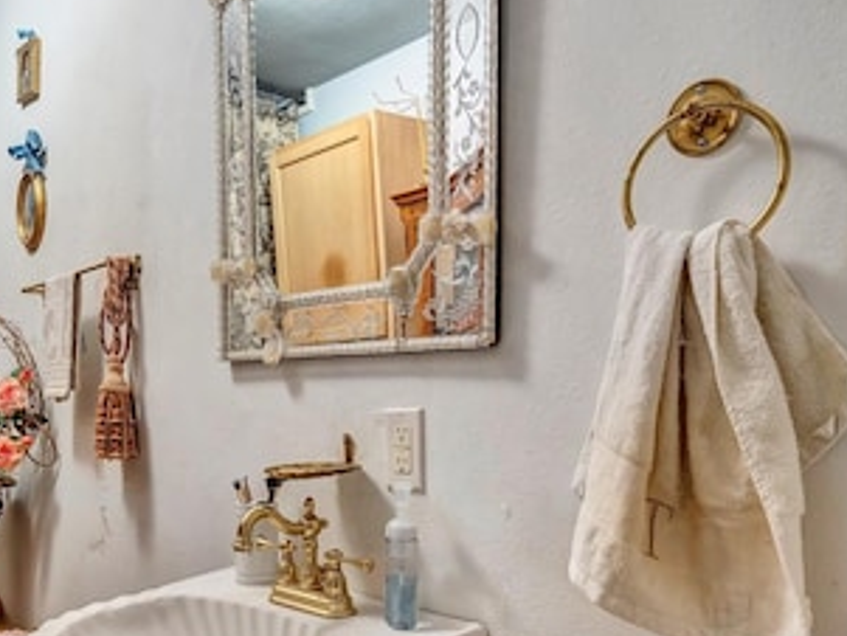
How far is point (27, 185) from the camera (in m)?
2.084
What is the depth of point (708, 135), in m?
0.845
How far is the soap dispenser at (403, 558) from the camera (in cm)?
107.9
